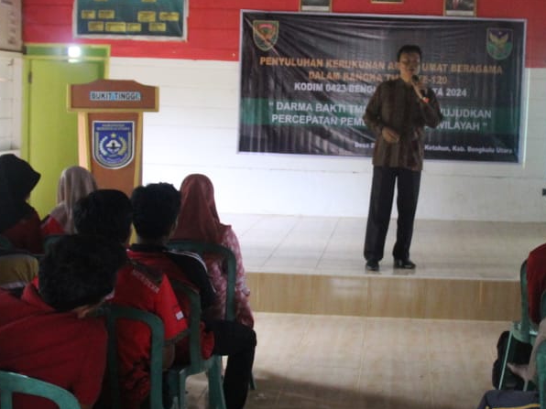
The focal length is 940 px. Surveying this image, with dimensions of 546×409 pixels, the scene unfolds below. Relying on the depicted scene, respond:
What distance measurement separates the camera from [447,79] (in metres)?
8.78

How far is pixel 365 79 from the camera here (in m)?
8.88

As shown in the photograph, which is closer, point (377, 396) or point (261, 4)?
point (377, 396)

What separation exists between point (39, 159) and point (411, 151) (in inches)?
191

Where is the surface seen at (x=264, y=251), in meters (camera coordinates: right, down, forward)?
(-0.06, 0.34, 6.89)

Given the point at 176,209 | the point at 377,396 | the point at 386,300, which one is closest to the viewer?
the point at 176,209

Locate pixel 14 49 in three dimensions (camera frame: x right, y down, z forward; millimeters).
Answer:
(-2500, -1503, 9269)

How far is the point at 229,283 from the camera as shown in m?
3.82

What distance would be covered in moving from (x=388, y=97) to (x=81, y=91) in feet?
6.31

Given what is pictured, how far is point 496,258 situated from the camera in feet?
22.2

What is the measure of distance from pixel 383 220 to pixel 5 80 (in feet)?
15.2

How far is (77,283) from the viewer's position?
2059 millimetres

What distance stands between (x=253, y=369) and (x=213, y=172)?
473cm

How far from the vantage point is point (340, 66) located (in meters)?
8.90

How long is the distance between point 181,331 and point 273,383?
153cm

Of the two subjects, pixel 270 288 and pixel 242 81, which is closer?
pixel 270 288

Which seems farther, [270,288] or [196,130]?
[196,130]

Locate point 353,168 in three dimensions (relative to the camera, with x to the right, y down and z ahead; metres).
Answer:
(0.77, -0.34, 9.03)

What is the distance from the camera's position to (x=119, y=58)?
9303 mm

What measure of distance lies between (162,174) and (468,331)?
458 centimetres

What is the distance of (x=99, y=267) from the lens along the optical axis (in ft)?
6.81

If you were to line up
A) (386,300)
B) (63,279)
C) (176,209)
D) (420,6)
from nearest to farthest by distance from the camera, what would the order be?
(63,279)
(176,209)
(386,300)
(420,6)

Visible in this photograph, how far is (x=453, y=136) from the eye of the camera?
8849 mm
